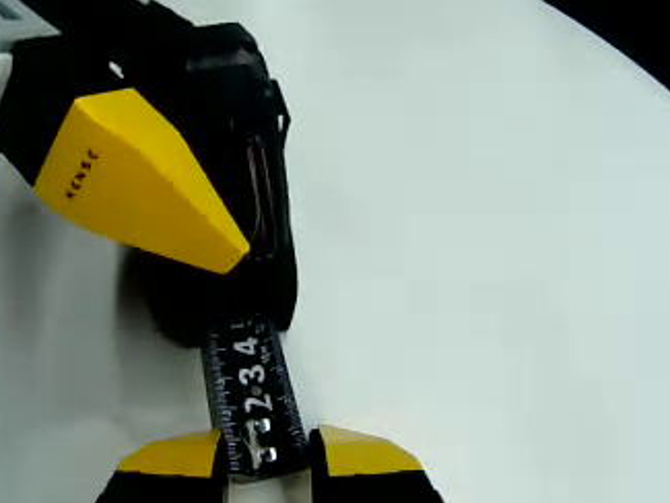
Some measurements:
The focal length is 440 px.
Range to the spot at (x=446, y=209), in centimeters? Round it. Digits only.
18

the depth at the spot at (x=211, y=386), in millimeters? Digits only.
123

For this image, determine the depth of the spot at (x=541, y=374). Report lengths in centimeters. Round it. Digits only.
14

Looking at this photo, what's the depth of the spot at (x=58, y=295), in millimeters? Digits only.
146

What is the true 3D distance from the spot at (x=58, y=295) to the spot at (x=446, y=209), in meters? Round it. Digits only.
0.16

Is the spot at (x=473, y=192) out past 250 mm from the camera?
no

